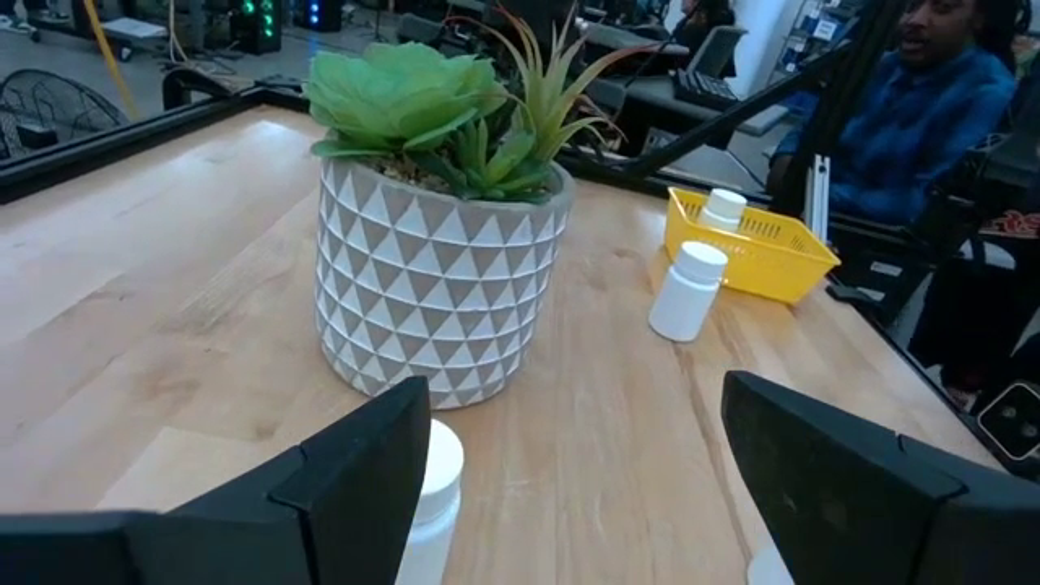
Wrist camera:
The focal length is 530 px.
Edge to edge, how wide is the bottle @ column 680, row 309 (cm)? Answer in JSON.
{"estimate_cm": 3.7}
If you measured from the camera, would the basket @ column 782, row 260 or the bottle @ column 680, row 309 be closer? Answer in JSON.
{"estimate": "bottle"}
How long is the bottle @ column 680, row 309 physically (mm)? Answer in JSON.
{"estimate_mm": 75}
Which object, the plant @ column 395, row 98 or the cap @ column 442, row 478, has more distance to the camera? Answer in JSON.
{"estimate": "plant"}
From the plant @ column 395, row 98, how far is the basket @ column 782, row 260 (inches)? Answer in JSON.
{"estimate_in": 15.5}
